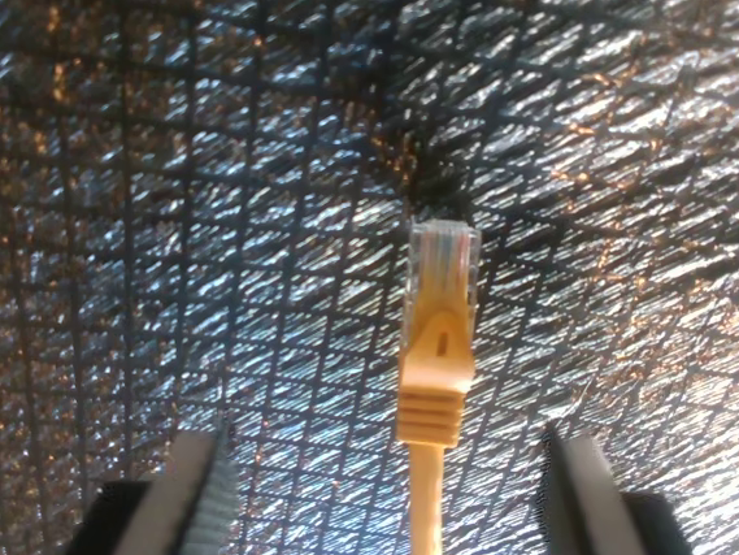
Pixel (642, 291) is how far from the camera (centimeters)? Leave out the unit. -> 14
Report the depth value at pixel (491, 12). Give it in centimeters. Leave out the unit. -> 11
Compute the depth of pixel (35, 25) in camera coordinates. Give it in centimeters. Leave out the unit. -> 11
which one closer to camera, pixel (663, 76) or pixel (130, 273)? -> pixel (663, 76)
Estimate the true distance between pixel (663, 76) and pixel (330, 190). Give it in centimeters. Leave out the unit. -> 5
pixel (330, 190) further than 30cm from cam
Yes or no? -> No
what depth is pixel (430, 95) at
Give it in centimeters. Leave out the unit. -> 12
